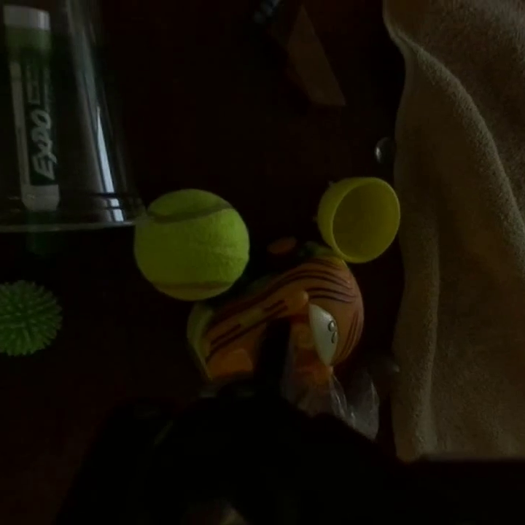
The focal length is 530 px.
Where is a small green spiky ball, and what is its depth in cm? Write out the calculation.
Location: (20, 310)
Endpoints: (16, 281), (24, 354)
Span in the image = √((24 − 16)² + (354 − 281)²) = 73 px
Actual span ≈ 4.3 cm
Distance from the camera = focal length × actual span ÷ span in the image = 530 × 4.3 ÷ 73 = 31.2 cm
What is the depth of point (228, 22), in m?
0.305
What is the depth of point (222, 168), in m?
0.331
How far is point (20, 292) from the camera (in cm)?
29.4
